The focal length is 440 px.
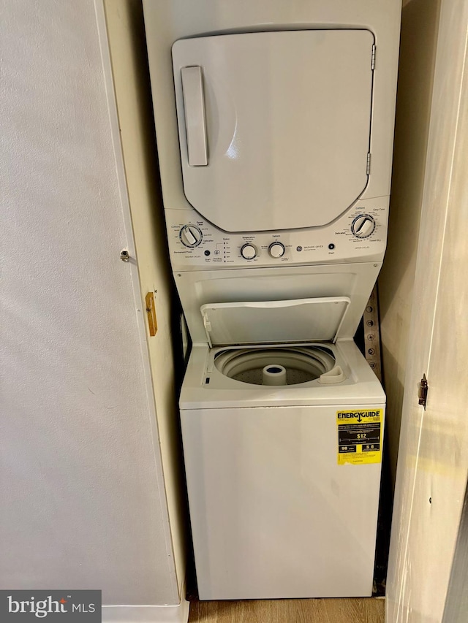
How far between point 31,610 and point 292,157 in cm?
156

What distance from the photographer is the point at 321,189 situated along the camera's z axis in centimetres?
117

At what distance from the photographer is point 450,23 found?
761mm

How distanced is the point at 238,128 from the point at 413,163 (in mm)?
510

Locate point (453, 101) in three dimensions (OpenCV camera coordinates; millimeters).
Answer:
(361, -347, 726)

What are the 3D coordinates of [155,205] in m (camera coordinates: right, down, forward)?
(-0.22, -0.30, 1.25)

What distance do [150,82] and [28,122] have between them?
397 mm

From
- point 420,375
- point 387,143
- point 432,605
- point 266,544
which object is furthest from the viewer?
point 266,544

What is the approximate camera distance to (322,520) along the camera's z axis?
1.33 m

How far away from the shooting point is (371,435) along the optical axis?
4.02 feet

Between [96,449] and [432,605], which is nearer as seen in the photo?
[432,605]

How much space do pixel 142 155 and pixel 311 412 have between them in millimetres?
813

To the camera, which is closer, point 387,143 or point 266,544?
point 387,143

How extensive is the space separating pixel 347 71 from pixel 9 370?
1.13 meters

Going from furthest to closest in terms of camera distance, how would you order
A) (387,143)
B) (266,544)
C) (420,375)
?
(266,544) > (387,143) > (420,375)

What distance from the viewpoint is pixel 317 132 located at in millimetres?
1121

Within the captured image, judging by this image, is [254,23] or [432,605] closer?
[432,605]

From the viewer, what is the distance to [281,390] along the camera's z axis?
1246 mm

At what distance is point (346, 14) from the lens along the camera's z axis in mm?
1042

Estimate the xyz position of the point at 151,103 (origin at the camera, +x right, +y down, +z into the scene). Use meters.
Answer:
(-0.23, -0.58, 1.22)

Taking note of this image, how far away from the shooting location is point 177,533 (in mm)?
1382

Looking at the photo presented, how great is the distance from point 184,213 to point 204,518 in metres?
0.91

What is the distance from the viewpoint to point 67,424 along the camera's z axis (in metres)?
1.17
